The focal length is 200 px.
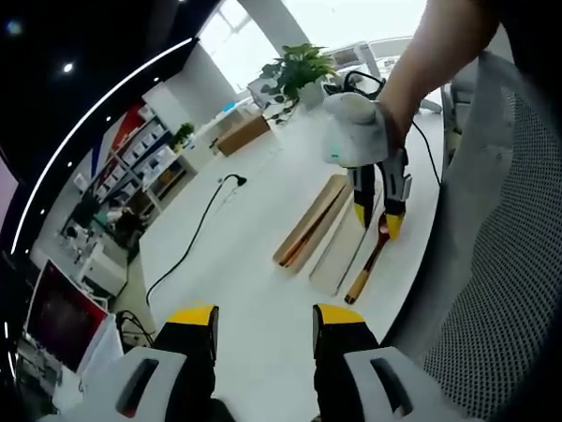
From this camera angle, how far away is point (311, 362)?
0.718 ft

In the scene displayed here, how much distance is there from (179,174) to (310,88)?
428.5cm

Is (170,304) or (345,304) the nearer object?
(345,304)

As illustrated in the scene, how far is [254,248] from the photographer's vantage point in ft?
1.442

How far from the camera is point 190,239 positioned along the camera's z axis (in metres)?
0.628

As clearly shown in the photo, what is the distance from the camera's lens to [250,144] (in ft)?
3.188

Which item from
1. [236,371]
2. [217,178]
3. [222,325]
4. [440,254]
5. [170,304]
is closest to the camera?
[440,254]

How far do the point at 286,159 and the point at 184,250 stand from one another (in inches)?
18.05

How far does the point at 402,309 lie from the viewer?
0.685ft

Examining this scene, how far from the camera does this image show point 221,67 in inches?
131.55

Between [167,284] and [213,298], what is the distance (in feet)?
0.805

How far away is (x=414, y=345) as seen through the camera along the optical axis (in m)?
0.165

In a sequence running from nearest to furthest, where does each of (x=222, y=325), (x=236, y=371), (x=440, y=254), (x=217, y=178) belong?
(x=440, y=254), (x=236, y=371), (x=222, y=325), (x=217, y=178)

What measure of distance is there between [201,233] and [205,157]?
2509mm

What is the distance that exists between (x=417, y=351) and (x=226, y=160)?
3.472 ft

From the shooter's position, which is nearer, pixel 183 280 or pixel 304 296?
pixel 304 296

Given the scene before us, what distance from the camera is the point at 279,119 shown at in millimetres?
914

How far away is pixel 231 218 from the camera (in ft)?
1.888

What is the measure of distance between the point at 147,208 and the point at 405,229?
5.182m

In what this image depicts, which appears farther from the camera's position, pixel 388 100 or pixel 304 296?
pixel 304 296

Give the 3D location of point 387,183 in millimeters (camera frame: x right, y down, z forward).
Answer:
(136, -36, 226)

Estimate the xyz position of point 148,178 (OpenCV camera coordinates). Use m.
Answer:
(-2.206, -0.555, 2.752)

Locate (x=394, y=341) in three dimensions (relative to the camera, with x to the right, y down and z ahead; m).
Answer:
(0.151, 0.169, 0.185)
